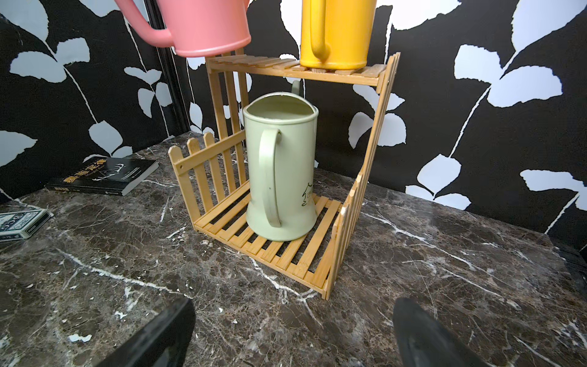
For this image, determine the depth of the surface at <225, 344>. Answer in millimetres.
270
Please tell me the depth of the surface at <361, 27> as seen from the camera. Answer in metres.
0.244
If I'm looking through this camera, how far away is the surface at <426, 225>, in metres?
0.448
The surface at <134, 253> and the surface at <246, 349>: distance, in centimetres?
27.0
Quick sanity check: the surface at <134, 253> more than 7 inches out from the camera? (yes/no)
Yes
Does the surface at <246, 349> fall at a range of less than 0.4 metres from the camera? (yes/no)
Yes
